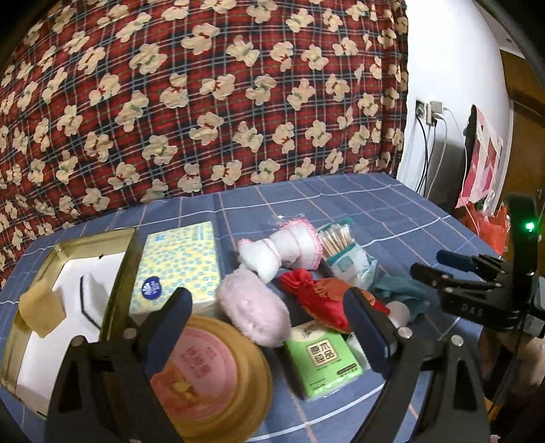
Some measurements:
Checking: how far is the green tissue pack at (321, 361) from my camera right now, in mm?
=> The depth is 138mm.
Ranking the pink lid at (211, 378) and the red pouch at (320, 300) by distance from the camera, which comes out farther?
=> The red pouch, I'd say.
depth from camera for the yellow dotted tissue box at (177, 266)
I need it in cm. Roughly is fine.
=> Estimated at 19cm.
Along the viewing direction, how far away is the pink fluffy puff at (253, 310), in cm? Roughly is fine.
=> The depth is 15cm.
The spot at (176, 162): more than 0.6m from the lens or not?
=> No.
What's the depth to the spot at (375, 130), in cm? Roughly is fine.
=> Maybe 52cm.
